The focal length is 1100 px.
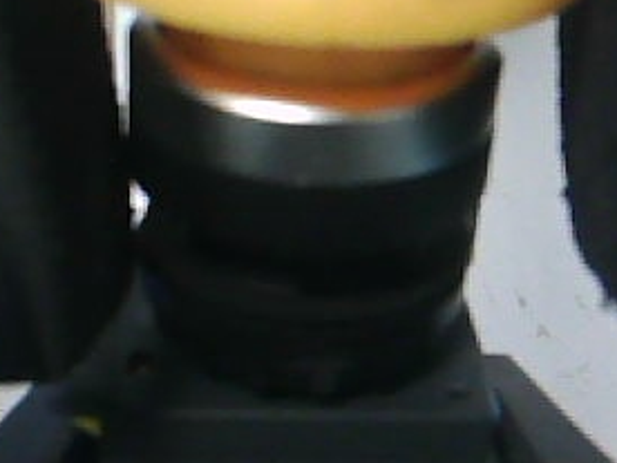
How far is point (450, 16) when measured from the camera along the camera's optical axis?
0.069 metres

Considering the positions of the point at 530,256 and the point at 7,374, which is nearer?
the point at 7,374

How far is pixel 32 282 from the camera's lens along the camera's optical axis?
7.6cm

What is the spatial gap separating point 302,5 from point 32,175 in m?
0.021

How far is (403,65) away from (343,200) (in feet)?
0.036

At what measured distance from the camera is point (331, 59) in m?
0.077

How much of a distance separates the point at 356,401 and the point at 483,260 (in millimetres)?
275

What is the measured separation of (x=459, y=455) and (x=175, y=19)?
4.6 cm

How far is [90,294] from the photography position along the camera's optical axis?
81 millimetres

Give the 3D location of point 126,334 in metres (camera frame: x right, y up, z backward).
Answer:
(-0.016, -0.009, -0.098)

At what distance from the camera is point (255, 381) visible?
0.093 meters

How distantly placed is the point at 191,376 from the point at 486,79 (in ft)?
0.115

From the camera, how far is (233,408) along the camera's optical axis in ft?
0.304

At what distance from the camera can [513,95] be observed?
388 mm

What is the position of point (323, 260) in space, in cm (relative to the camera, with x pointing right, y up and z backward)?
(0.1, -0.2, -8.6)

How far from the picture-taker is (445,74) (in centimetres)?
8.1

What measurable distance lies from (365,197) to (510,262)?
291 mm

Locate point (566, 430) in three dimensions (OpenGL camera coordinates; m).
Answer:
(0.023, -0.017, -0.098)

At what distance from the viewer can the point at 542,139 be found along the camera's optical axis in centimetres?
38.4

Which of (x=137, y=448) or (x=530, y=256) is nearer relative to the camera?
(x=137, y=448)
